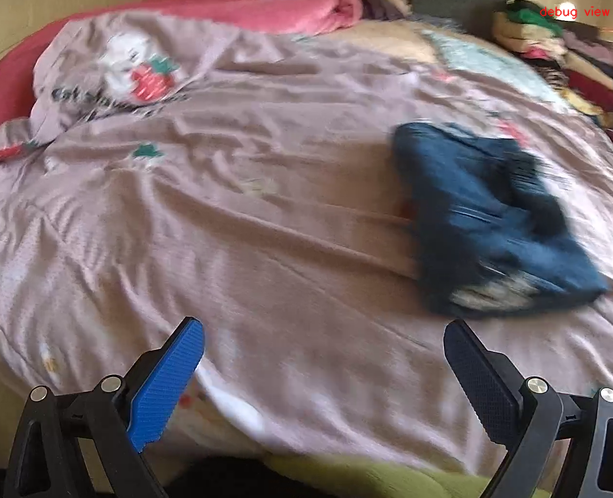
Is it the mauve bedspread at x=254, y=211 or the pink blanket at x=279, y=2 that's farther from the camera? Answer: The pink blanket.
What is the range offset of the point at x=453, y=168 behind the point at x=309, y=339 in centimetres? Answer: 3.6 cm.
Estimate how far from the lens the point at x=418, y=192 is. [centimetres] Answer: 20.4 cm.
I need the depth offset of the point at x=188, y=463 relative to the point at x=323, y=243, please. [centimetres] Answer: -6.7 cm.
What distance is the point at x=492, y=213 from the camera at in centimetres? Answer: 17.8 cm.
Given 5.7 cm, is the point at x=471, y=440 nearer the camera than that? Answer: No.
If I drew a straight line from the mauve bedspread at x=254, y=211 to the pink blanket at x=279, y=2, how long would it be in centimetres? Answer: 75.4 cm.
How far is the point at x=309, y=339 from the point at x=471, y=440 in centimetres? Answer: 12.8 cm.
